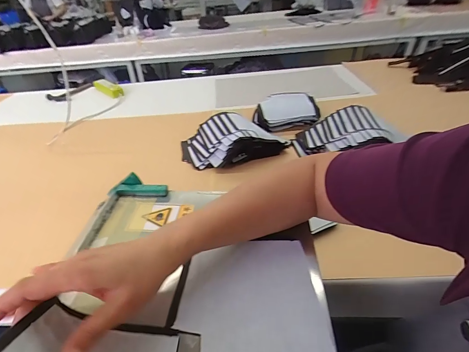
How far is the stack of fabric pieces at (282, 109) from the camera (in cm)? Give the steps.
Edges: (252, 120), (318, 107)
Actual size ~ 22.2 cm
Size in the image = sqrt((318 - 252)**2 + (120 - 107)**2) = 67 px
Focal length ~ 270 px
Distance = focal length * actual size / size in the image = 270 * 22.2 / 67 = 89.5 cm
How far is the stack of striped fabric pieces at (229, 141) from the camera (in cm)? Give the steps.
Edges: (182, 161), (280, 137)
Actual size ~ 28.0 cm
Size in the image = sqrt((280 - 182)**2 + (161 - 137)**2) = 101 px
Distance = focal length * actual size / size in the image = 270 * 28.0 / 101 = 74.9 cm
